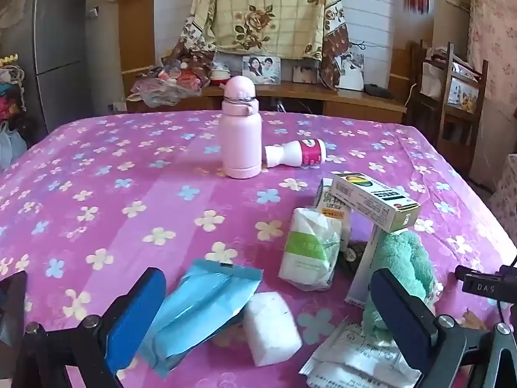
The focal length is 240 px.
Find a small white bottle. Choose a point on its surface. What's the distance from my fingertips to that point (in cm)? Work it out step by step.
Where the fingertips would meet: at (265, 264), depth: about 13.1 cm
Small white bottle: at (309, 151), depth: about 41.5 cm
Ahead = object depth - fingertip depth = 41.5 - 13.1 = 28.4 cm
Right of the fingertips: about 7.7 cm
Down from the fingertips: about -12.2 cm
Distance = sqrt(ahead^2 + right^2 + down^2) = sqrt(28.4^2 + 7.7^2 + (-12.2)^2) = 31.9 cm
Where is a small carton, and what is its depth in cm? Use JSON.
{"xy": [383, 205], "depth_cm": 21.8}
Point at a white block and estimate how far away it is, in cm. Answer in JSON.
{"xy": [274, 341], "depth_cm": 15.0}
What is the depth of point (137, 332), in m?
0.07
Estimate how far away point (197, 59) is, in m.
1.28
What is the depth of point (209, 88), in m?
1.32
